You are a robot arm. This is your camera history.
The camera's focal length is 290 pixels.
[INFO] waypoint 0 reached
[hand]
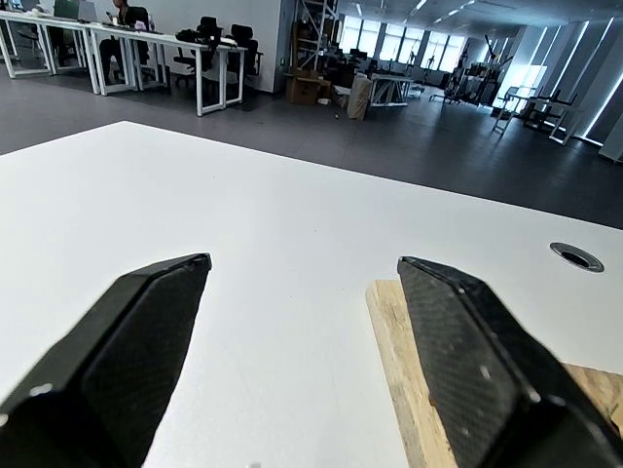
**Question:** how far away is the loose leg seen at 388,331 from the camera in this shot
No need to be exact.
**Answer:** 18 centimetres

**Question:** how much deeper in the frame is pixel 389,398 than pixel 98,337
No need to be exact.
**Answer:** 12 centimetres

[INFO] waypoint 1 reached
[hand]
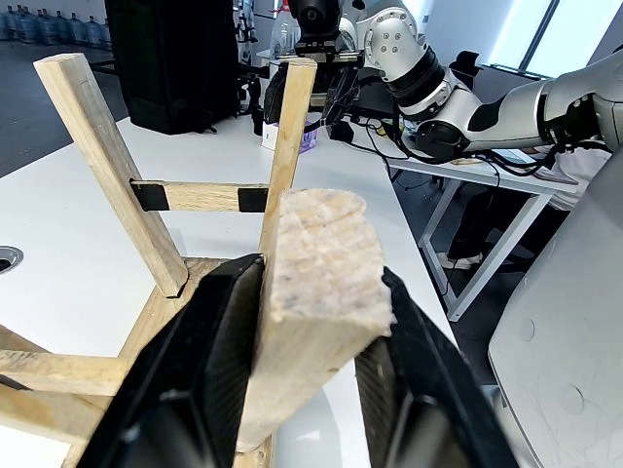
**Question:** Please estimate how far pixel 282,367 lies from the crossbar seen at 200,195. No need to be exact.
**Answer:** 17 centimetres

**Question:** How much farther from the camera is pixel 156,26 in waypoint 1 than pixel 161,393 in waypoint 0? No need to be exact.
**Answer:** 53 centimetres

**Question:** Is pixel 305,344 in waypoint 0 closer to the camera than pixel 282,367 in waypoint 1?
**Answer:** no

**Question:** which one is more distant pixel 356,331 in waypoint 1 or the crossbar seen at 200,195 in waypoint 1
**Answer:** the crossbar seen at 200,195 in waypoint 1

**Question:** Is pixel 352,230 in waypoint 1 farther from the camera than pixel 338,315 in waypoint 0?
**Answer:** no

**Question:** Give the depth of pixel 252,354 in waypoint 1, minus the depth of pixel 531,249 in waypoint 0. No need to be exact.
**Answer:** -28 centimetres

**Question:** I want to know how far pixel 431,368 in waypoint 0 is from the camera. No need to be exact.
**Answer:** 8 centimetres

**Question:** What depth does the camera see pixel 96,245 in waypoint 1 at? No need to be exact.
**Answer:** 39 centimetres

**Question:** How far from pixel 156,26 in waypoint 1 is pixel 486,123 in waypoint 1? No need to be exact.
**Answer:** 66 centimetres

